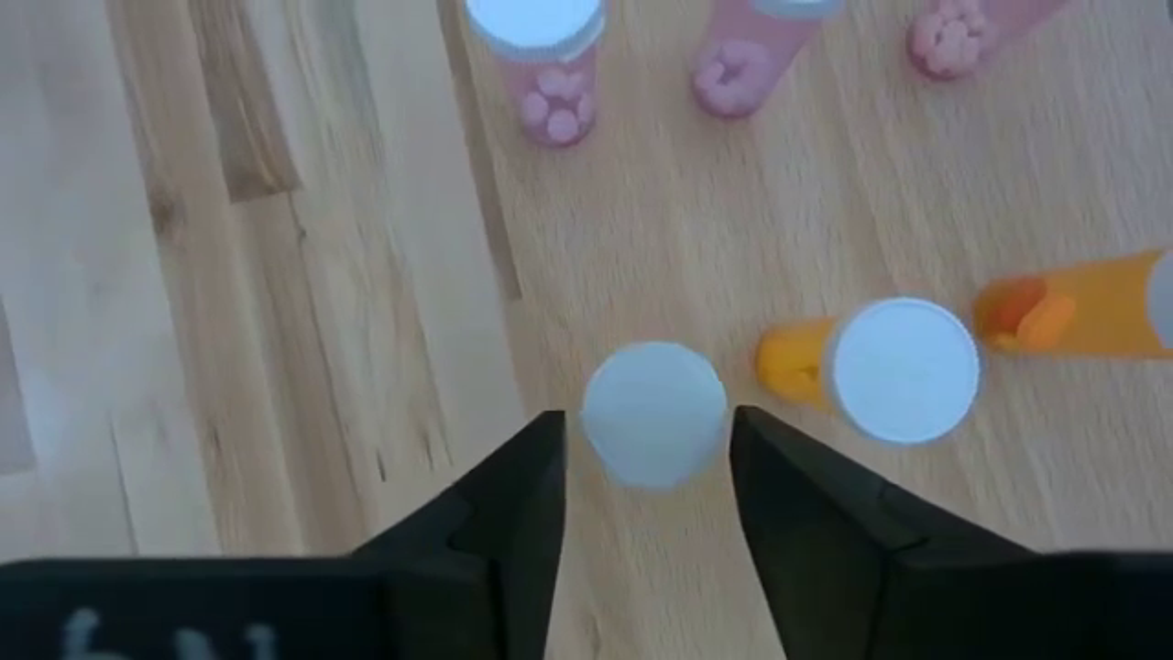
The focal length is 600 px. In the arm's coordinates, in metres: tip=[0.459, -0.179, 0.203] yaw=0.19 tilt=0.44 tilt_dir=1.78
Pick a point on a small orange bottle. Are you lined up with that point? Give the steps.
Small orange bottle: pixel (1089, 308)
Going straight down, the gripper lands at: (650, 433)
Error right in the image ≈ 0.104 m
Error up in the image ≈ 0.027 m
Image right, in the arm's axes = (cos(yaw), sin(yaw)) = (cos(0.19), sin(0.19)) = (0.982, 0.189)
Image up, in the arm's axes = (-sin(yaw), cos(yaw)) = (-0.189, 0.982)
Move = error right * image right + error up * image up = 0.104 * (0.982, 0.189) + 0.027 * (-0.189, 0.982) = (0.097, 0.046) m
Goal = tip + move = (0.459, -0.179) + (0.097, 0.046) = (0.556, -0.133) m
Length of the move = sqrt(0.097^2 + 0.046^2) = 0.107 m
Lined up (within 0.02 m)? 0.107 >= 0.02, so no
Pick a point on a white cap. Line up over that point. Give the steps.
White cap: pixel (902, 363)
Going straight down, the gripper lands at: (650, 433)
Error right in the image ≈ 0.044 m
Error up in the image ≈ 0.013 m
Image right, in the arm's axes = (cos(yaw), sin(yaw)) = (cos(0.19), sin(0.19)) = (0.982, 0.189)
Image up, in the arm's axes = (-sin(yaw), cos(yaw)) = (-0.189, 0.982)
Move = error right * image right + error up * image up = 0.044 * (0.982, 0.189) + 0.013 * (-0.189, 0.982) = (0.041, 0.021) m
Goal = tip + move = (0.459, -0.179) + (0.041, 0.021) = (0.500, -0.158) m
Length of the move = sqrt(0.041^2 + 0.021^2) = 0.046 m
Already lined up (within 0.02 m)? 0.046 >= 0.02, so no
